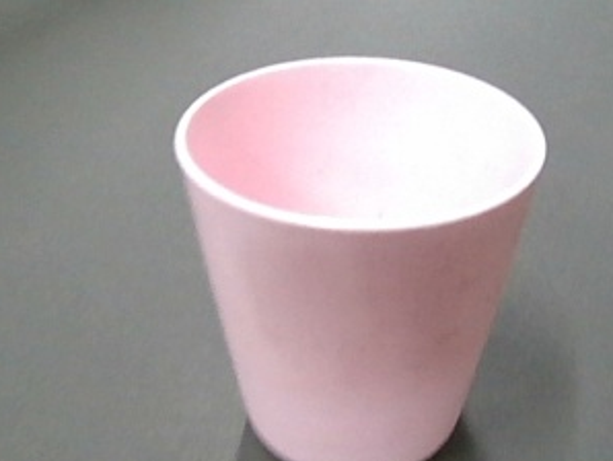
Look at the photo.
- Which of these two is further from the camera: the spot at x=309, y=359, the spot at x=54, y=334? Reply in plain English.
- The spot at x=54, y=334 is more distant.
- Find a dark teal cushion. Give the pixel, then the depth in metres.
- I don't see any dark teal cushion in this image.
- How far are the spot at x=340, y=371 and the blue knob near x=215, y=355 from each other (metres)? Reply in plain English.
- I can't see the blue knob here.
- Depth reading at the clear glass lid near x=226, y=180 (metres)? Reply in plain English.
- No clear glass lid in view, so I can't say.
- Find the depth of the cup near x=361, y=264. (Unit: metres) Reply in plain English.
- It's 0.142 m away.
